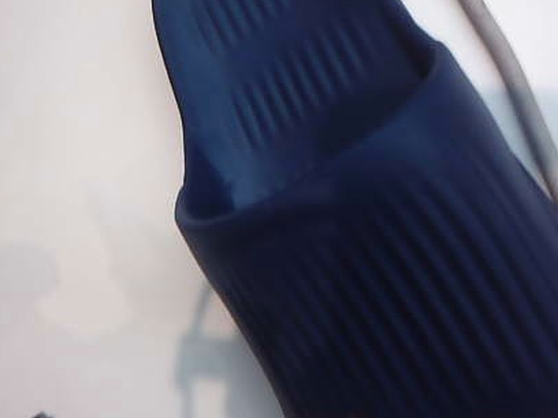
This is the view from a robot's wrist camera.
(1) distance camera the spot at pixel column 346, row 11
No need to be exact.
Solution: roughly 23 centimeters
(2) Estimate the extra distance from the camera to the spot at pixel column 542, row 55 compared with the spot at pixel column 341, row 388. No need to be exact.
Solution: roughly 5 centimeters
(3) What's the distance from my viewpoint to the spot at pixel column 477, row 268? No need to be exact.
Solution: roughly 16 centimeters
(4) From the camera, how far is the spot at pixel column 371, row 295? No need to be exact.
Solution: roughly 17 centimeters
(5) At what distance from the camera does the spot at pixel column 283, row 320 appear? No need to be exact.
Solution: roughly 18 centimeters
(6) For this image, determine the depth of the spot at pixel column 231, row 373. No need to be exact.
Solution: roughly 26 centimeters
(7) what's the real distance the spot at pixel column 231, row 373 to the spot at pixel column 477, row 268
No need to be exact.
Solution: roughly 13 centimeters
